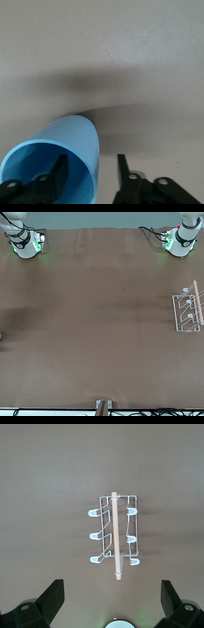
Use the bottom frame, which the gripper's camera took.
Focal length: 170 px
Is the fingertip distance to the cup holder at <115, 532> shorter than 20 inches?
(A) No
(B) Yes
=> (B) Yes
